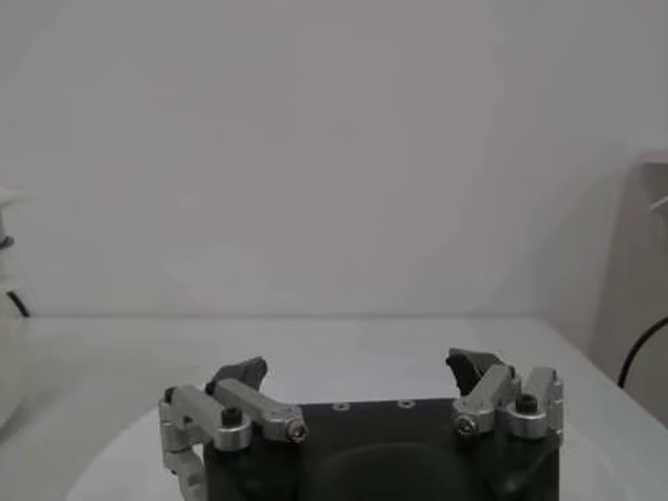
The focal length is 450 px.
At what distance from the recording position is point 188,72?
54.8cm

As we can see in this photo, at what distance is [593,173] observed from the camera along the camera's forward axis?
1.816 ft

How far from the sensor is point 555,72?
0.527m

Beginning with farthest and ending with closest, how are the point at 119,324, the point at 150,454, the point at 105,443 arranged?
the point at 119,324 → the point at 105,443 → the point at 150,454

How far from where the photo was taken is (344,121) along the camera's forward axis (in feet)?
1.815

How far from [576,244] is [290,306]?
385 millimetres

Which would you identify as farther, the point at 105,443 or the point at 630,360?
the point at 630,360

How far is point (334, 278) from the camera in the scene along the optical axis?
605 mm

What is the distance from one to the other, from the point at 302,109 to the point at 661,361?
0.538 m

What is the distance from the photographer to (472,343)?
20.39 inches

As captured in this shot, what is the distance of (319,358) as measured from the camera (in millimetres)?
486

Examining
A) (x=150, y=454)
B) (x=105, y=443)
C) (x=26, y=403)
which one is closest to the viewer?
(x=150, y=454)

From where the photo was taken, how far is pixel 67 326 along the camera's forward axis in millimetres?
600

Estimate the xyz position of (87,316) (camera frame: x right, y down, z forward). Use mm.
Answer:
(-351, 94, 633)

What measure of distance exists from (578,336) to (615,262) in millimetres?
112

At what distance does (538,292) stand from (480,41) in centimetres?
32.3

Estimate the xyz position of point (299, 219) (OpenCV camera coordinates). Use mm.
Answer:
(-44, -40, 586)

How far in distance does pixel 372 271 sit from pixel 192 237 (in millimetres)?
244

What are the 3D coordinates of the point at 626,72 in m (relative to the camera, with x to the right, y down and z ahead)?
(0.342, -0.208, 0.523)

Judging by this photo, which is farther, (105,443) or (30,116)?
(30,116)

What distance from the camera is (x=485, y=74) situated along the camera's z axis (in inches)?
20.92

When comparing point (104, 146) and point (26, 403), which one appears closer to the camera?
point (26, 403)

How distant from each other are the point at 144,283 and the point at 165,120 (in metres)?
0.221
